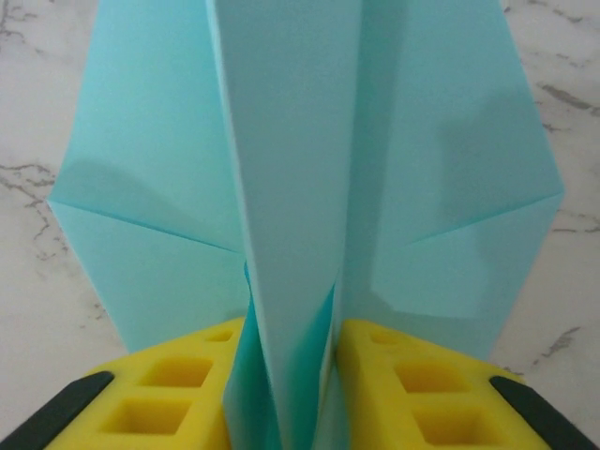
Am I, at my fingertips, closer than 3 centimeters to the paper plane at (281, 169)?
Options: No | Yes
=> No
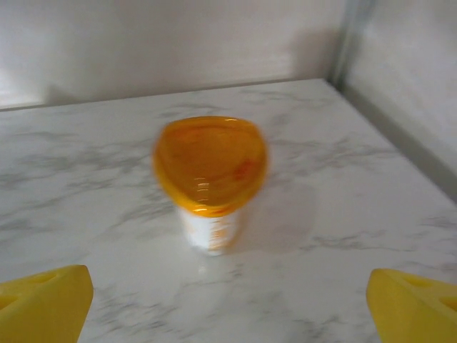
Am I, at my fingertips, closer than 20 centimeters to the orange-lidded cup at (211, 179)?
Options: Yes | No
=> Yes
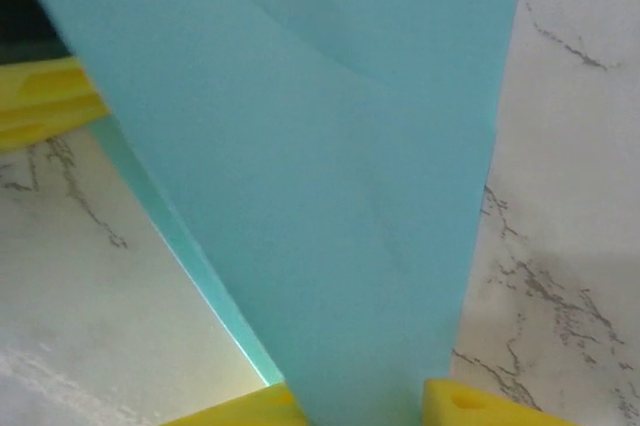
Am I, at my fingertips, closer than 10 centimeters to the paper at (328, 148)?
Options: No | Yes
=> Yes
